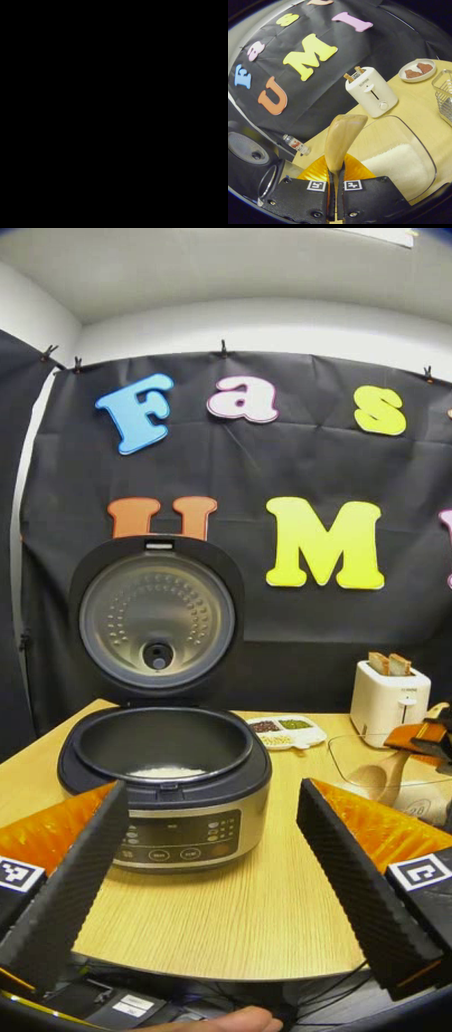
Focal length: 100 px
Operator: Say the depth of the small bottle located at x=296, y=144. (Unit: meters) Round it.
Robot: 0.51 metres or so.
Operator: Compute the norm of the vector from the wooden spoon located at x=341, y=137 to the white toaster located at x=371, y=91. (Unit: meters) Round it.
Robot: About 0.24 metres, straight-line.
Operator: please estimate depth for the wooden spoon located at x=341, y=137
(Unit: meters) Round it.
Robot: 0.09 metres or so.
